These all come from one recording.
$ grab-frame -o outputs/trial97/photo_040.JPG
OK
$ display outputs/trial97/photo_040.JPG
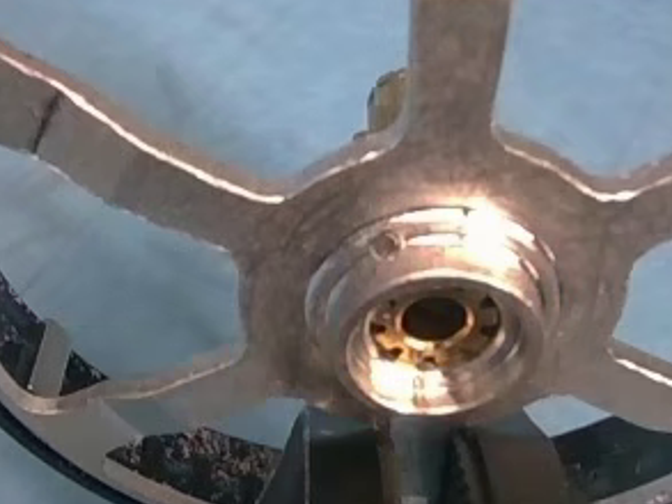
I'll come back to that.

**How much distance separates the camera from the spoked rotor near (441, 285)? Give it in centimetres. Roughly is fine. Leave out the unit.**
7

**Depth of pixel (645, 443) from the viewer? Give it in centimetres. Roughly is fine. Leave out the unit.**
10

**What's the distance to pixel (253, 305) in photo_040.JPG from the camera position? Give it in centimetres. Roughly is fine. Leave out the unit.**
8

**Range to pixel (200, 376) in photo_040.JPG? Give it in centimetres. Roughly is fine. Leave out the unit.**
9

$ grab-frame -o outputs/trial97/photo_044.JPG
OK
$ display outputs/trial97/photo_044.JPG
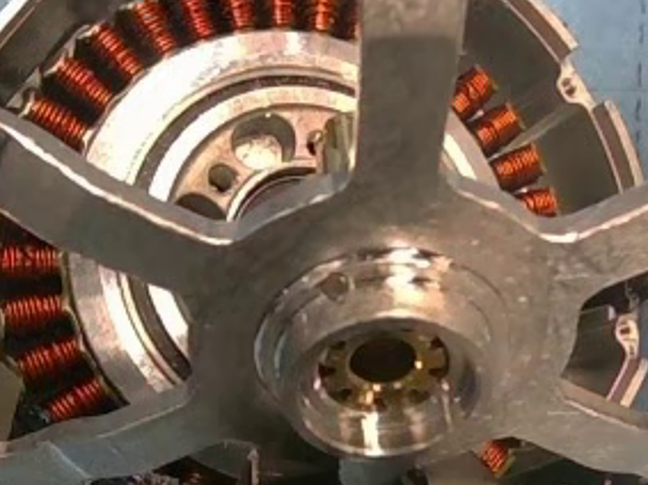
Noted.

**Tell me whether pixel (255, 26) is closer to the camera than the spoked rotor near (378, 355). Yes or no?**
No

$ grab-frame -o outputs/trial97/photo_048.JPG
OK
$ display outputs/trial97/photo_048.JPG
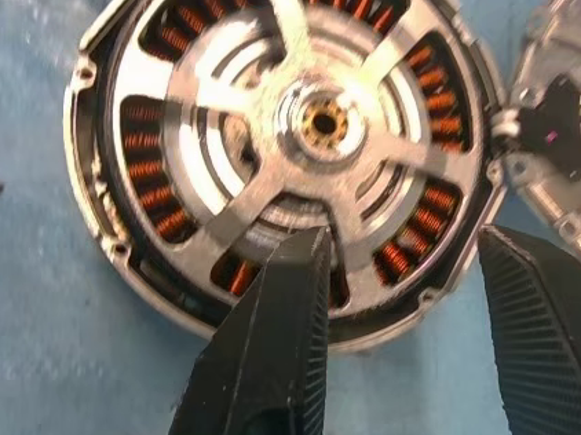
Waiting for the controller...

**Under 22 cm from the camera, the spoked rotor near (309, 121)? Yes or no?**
Yes

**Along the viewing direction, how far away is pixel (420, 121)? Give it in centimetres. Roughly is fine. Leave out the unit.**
12

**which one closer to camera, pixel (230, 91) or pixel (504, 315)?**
pixel (504, 315)

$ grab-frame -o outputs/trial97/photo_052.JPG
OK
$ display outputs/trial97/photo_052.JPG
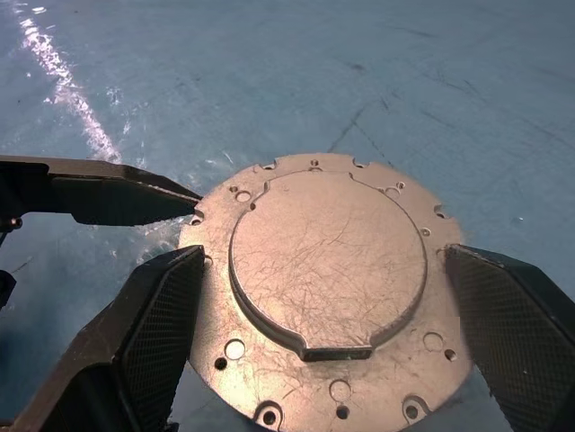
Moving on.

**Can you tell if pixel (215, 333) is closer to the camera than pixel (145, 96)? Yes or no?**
Yes

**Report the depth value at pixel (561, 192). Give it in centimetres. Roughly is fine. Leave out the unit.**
17

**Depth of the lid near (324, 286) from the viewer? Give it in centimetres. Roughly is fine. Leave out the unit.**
9

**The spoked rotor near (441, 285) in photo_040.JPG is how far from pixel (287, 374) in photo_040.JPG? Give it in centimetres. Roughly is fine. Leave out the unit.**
2

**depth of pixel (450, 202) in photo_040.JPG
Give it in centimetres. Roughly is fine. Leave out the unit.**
8

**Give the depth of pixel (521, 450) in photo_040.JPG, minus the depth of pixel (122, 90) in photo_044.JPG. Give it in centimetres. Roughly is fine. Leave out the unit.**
-4

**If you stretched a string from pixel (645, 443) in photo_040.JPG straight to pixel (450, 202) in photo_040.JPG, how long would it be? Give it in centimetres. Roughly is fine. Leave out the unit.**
4

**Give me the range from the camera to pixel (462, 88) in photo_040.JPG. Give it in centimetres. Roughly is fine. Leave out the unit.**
7

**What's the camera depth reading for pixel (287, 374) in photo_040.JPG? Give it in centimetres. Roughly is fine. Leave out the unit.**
8

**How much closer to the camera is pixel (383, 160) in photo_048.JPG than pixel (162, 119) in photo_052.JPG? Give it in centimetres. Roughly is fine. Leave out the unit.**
10

